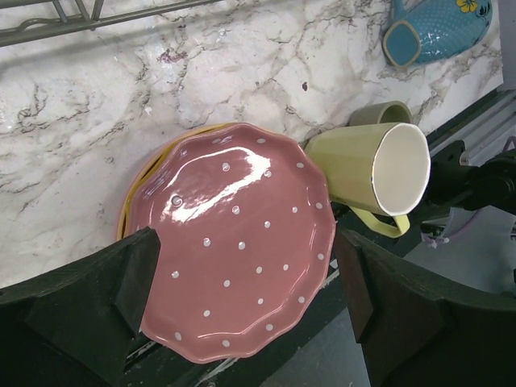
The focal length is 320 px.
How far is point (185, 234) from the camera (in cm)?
24.6
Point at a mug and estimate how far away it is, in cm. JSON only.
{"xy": [375, 155], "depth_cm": 25.4}
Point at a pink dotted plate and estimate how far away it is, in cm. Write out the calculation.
Pixel: (235, 203)
Endpoints: (218, 130), (249, 355)
Size in the image = sqrt((249 - 218)^2 + (355 - 130)^2) = 227 px
Actual size ≈ 19.4 cm
Depth = focal length * actual size / size in the image = 320 * 19.4 / 227 = 27.3 cm
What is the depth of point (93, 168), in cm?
25.1
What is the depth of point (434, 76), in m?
0.47
